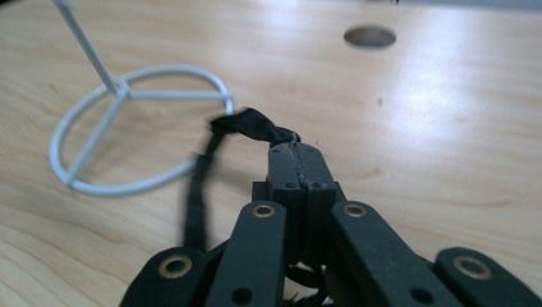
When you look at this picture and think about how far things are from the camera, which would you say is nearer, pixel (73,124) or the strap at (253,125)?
The strap at (253,125) is closer to the camera.
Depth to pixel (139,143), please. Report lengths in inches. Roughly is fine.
8 inches, roughly.
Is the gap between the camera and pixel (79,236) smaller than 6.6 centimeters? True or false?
False.
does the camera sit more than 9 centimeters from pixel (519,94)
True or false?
True.
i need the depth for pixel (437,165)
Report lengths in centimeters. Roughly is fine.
Its depth is about 16 centimeters.
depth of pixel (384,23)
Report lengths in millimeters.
Roughly 286 millimeters.
